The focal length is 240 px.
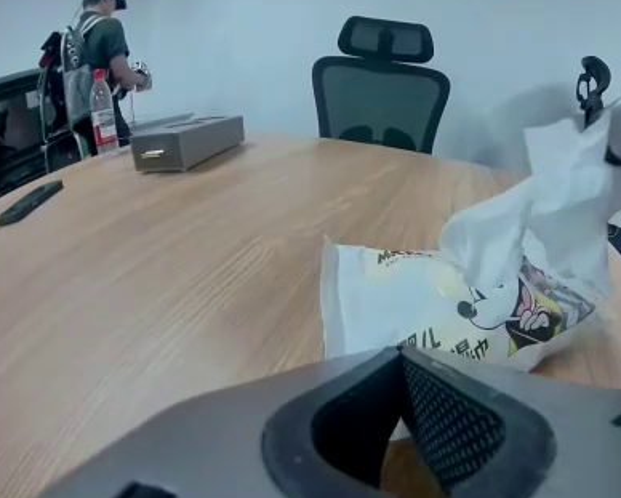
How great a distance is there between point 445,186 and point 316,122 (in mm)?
1297

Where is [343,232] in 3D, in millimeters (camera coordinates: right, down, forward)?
(30, -15, 229)

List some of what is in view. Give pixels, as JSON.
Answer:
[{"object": "wet wipe", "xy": [559, 186]}]

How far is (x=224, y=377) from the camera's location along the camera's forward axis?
0.398 feet

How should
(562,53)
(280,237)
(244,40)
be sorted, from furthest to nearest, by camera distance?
(244,40) > (562,53) > (280,237)

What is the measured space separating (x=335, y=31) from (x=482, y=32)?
0.81 meters

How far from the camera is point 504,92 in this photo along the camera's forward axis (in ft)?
2.55

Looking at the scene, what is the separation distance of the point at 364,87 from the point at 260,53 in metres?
1.07

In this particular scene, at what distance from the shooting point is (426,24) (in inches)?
32.59

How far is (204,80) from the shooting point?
1694mm

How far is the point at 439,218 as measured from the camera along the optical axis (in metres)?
0.24

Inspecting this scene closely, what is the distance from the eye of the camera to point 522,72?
0.68 meters

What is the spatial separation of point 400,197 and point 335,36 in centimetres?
138.9

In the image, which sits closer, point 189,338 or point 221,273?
point 189,338

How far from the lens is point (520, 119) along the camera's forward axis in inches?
31.10

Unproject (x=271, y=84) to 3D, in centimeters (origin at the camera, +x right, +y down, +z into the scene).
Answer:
(-31.7, -105.8, 144.7)

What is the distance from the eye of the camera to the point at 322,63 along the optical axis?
772 millimetres

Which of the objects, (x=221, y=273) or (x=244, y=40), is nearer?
(x=221, y=273)
